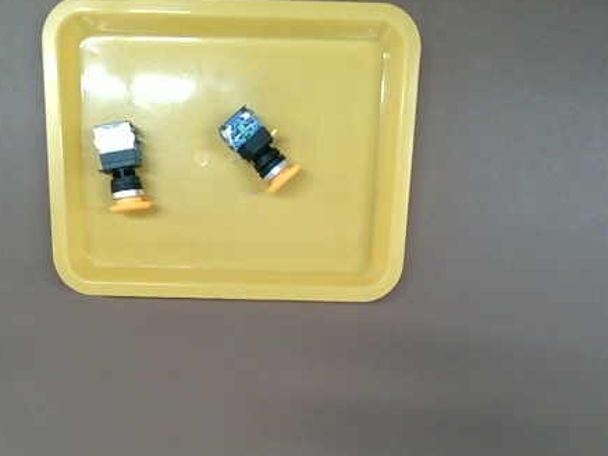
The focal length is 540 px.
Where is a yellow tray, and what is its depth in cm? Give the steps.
Location: (233, 287)
Endpoints: (48, 145), (412, 153)
Size in pixels = √((412 − 48)² + (153 − 145)²) = 364 px
Actual size ≈ 33.8 cm
Distance from the camera = focal length × actual size ÷ size in pixels = 540 × 33.8 ÷ 364 = 50.1 cm
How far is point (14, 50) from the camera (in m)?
0.502
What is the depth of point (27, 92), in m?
0.510
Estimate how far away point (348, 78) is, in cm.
50.4
